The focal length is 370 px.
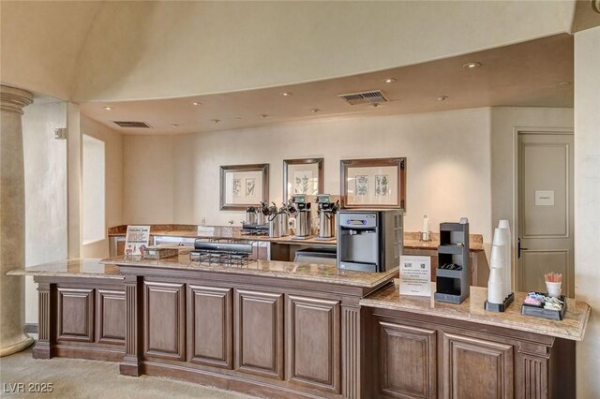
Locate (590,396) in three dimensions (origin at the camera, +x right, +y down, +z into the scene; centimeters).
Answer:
(181, 123, 229)

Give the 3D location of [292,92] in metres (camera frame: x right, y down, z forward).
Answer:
(-0.09, -1.15, 3.92)

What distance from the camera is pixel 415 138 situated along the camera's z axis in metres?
5.08

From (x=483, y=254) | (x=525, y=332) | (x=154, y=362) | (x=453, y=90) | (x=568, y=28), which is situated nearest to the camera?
(x=525, y=332)

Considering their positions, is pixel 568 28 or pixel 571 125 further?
pixel 571 125

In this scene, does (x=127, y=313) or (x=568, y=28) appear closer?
(x=568, y=28)

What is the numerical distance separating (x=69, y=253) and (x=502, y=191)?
5.32m

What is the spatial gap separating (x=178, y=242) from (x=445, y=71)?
448cm

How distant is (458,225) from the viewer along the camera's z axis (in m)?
2.32

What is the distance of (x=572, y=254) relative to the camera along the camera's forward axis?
4.75m

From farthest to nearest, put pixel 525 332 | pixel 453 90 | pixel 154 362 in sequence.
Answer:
pixel 453 90
pixel 154 362
pixel 525 332

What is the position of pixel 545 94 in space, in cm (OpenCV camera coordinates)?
(271, -117, 404)

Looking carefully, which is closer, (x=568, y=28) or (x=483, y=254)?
(x=568, y=28)

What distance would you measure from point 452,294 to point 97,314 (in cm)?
316

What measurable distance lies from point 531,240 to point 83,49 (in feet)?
19.4

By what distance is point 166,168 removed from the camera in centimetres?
662

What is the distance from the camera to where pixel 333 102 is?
4.35 metres

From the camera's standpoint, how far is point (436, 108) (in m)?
4.71

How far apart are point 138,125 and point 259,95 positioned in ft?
8.83

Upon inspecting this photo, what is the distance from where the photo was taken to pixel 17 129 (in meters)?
3.80

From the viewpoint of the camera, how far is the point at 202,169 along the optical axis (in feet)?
21.2

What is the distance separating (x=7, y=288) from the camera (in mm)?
3768

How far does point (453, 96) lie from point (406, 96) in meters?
0.55
